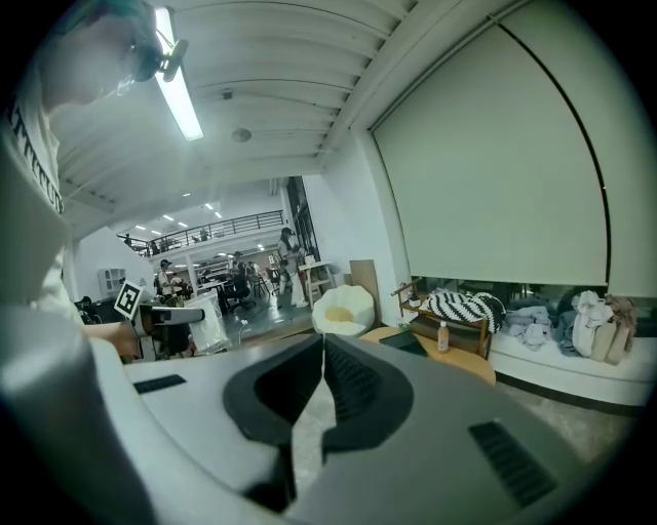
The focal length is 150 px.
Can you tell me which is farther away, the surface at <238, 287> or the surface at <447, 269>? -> surface at <238, 287>
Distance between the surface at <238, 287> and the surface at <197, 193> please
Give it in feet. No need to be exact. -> 14
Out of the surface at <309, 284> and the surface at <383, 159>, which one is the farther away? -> surface at <309, 284>
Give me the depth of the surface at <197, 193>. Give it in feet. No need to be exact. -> 15
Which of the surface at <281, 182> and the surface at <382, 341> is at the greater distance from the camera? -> surface at <281, 182>
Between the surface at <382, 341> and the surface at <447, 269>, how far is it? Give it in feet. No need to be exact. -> 3
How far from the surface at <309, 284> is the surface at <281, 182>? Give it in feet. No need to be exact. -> 14
